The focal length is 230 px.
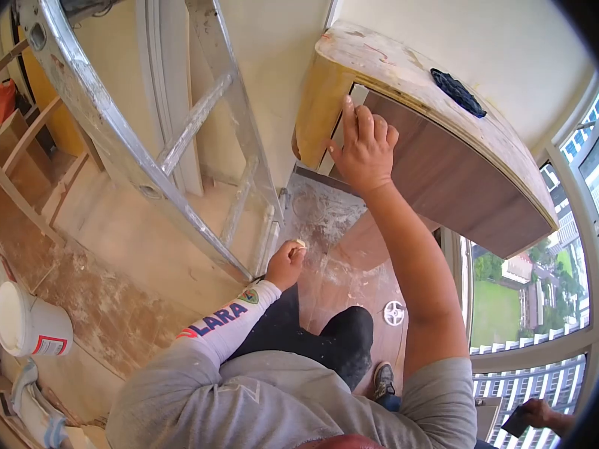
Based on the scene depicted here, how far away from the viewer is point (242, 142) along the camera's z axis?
23.37 inches

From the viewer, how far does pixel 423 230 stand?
1.016ft

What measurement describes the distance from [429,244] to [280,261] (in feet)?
1.092

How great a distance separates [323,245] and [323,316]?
32.8 cm

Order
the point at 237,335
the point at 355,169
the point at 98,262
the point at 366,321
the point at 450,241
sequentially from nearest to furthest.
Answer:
the point at 355,169
the point at 237,335
the point at 366,321
the point at 98,262
the point at 450,241

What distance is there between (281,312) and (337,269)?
20.48 inches

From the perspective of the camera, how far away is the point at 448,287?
0.879 ft

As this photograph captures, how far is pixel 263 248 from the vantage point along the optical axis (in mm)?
806

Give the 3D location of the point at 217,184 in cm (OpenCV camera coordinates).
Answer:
(-40.0, -19.9, 106.9)

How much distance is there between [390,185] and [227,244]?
1.236ft

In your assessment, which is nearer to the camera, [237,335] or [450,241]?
[237,335]

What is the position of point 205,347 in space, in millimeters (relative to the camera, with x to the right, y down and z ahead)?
(-159, 213, 329)

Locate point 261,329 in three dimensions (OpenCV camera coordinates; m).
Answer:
(-0.086, 0.247, 0.497)

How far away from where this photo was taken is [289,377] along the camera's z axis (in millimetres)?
313

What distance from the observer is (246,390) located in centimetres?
22.0

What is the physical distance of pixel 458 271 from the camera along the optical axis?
0.923m

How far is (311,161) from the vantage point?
1.567 feet

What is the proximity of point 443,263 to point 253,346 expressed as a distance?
15.97 inches

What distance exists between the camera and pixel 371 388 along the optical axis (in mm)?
774

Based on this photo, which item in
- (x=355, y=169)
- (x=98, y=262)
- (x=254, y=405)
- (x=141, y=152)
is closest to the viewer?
(x=254, y=405)

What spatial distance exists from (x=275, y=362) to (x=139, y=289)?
75.2cm

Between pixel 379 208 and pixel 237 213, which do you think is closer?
pixel 379 208
